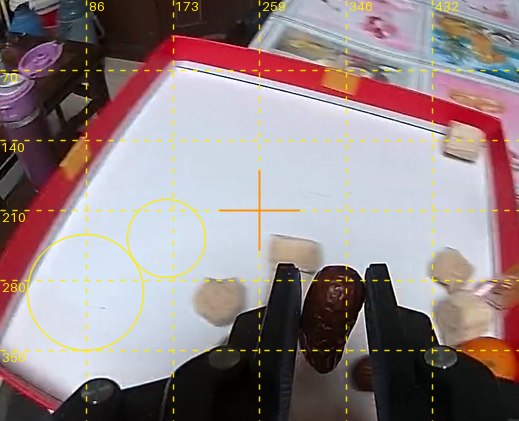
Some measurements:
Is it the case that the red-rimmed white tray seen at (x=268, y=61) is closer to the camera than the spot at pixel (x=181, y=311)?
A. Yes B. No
B. No
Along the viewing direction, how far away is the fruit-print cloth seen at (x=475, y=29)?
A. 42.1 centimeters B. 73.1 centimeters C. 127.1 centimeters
A. 42.1 centimeters
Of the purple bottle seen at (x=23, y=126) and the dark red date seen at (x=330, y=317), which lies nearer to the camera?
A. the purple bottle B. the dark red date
B. the dark red date
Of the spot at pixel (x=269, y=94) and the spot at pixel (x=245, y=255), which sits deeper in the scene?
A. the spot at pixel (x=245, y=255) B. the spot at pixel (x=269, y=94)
B. the spot at pixel (x=269, y=94)
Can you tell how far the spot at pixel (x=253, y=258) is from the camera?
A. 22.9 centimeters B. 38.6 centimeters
A. 22.9 centimeters
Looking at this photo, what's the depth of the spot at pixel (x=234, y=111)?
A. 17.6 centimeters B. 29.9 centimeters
B. 29.9 centimeters
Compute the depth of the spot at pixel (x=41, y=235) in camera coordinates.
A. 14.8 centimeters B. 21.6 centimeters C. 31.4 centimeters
B. 21.6 centimeters
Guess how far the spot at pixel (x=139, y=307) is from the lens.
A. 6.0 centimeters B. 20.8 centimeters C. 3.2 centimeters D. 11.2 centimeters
B. 20.8 centimeters
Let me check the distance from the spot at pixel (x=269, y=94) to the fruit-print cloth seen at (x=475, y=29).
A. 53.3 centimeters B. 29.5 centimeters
B. 29.5 centimeters
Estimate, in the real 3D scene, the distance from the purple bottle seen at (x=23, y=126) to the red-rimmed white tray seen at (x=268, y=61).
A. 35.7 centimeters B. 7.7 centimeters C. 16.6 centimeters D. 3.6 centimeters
A. 35.7 centimeters
